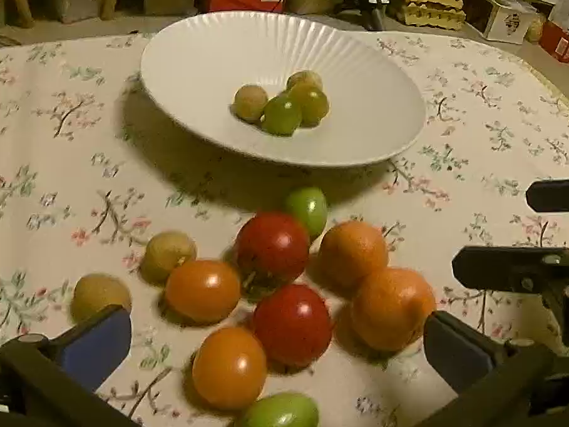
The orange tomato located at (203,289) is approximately 35 mm in width.
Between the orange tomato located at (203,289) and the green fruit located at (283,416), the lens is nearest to the green fruit.
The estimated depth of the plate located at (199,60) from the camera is 348 mm.
